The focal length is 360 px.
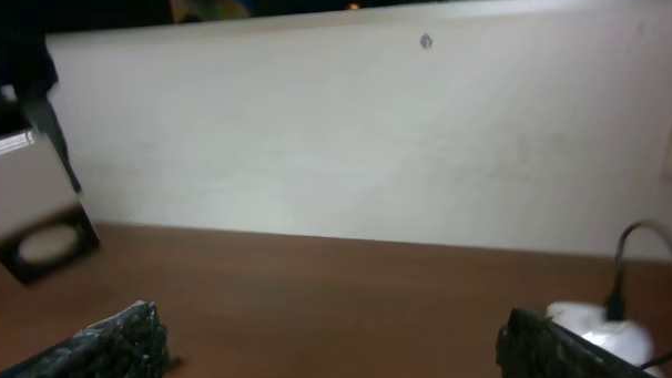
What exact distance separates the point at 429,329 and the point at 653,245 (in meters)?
0.412

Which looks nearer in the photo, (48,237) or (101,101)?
(48,237)

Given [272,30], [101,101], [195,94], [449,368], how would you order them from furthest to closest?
[101,101], [195,94], [272,30], [449,368]

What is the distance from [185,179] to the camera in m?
0.720

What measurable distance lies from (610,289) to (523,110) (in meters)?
0.277

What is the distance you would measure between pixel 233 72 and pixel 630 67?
60.7cm

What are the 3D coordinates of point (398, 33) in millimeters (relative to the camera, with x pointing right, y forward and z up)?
(97, 554, 239)

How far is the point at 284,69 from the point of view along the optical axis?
2.006 ft

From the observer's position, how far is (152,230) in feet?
2.457

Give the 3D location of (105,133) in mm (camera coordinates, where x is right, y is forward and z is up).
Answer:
(-473, 735, 114)

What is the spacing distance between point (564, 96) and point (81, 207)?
62.1 centimetres

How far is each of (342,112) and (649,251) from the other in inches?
20.98

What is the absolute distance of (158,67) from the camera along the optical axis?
2.182ft

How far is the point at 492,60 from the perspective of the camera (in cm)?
53.4

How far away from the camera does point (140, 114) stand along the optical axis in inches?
27.65

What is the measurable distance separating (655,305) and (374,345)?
36.4cm

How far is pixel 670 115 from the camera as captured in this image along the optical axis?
50.1 centimetres

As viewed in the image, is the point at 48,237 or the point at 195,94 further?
the point at 195,94

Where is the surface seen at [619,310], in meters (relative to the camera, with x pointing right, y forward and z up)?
(0.261, 0.327, -0.112)

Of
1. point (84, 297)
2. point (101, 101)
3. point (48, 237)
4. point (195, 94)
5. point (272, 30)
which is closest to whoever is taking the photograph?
point (48, 237)

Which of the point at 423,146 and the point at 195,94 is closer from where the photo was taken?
the point at 423,146

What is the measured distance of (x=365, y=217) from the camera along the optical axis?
65.3 cm

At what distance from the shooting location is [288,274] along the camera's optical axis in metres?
0.559
